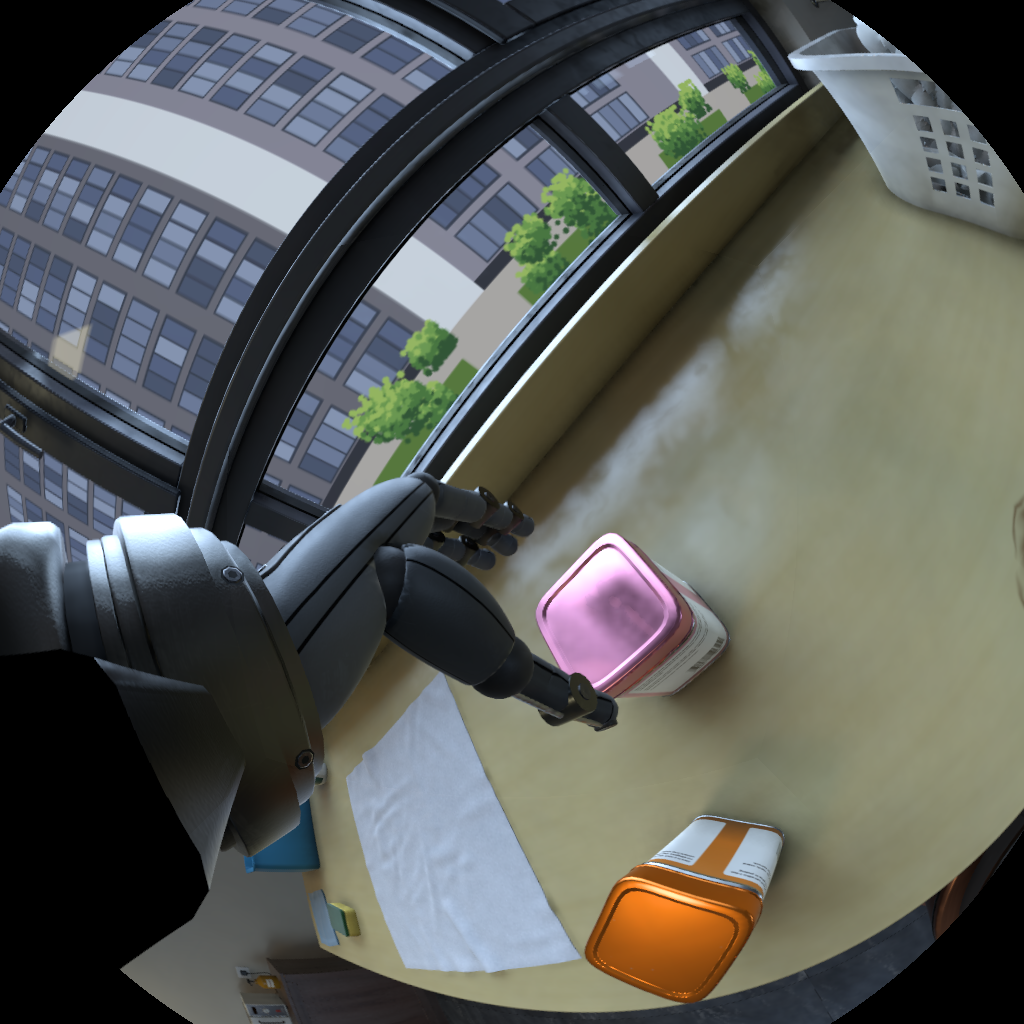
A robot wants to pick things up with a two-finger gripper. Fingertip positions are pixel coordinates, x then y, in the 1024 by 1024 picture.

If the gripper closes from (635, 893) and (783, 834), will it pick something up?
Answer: No

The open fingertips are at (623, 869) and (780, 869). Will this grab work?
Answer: Yes

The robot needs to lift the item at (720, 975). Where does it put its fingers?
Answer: [[627, 865], [778, 896]]

